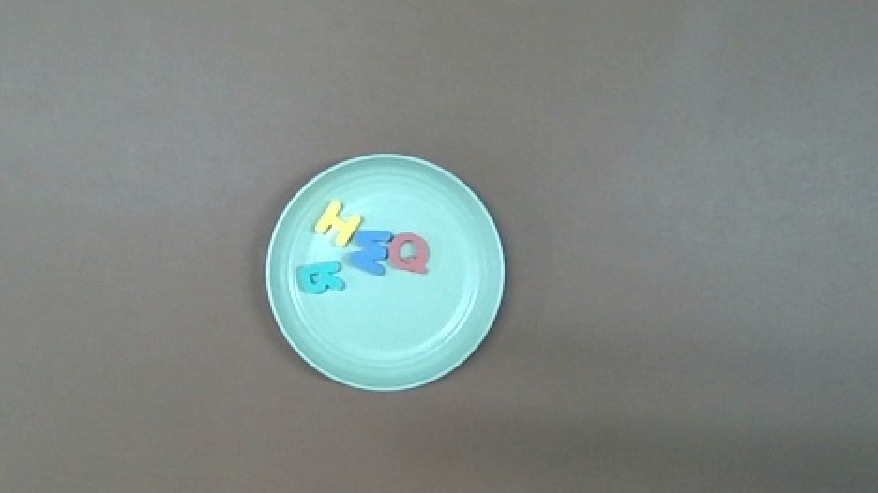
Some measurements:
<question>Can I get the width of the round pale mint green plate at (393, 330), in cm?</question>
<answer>About 20.0 centimetres.</answer>
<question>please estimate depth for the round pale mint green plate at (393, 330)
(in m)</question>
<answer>About 0.637 metres.</answer>
